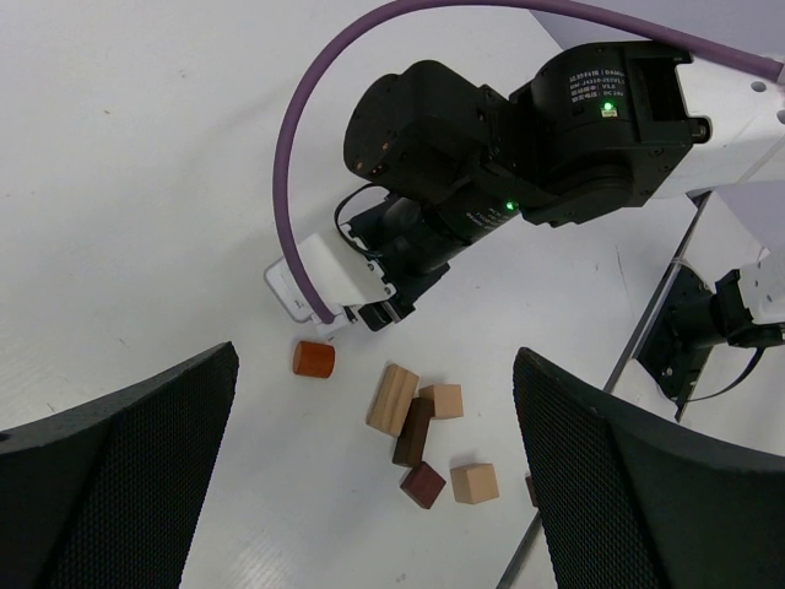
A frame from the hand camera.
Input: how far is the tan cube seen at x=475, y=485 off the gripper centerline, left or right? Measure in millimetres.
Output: 81 millimetres to the right
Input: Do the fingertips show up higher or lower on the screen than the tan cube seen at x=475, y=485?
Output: Higher
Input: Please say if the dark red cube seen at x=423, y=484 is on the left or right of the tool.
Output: Right
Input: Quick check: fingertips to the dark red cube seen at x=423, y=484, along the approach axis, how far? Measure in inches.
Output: 2.4 inches
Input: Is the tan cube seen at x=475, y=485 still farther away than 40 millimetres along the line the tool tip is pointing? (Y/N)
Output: Y
